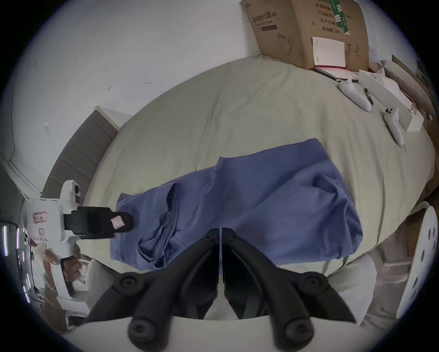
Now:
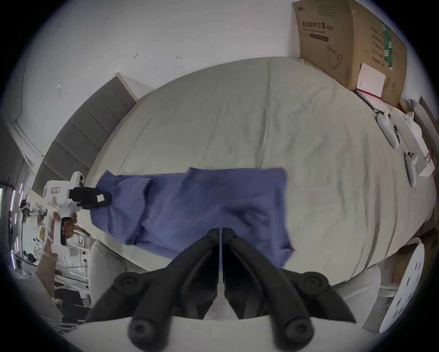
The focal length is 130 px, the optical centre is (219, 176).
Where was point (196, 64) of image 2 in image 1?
[165, 86]
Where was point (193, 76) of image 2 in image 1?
[162, 98]
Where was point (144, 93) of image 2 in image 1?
[124, 121]
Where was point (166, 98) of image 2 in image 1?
[139, 124]
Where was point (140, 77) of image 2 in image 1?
[117, 107]
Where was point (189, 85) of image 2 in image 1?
[157, 107]
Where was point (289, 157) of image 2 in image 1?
[224, 153]
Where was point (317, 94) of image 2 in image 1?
[266, 83]
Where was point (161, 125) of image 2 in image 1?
[132, 150]
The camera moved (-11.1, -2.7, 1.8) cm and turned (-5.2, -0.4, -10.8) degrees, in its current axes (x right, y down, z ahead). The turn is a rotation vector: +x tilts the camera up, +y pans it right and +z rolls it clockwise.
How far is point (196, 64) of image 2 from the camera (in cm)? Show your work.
In image 1: (165, 86)
Lens distortion: too large to triangulate
Estimated depth ≈ 75.6 cm
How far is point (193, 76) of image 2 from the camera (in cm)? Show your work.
In image 1: (162, 98)
Lens distortion: too large to triangulate
Estimated depth ≈ 70.2 cm
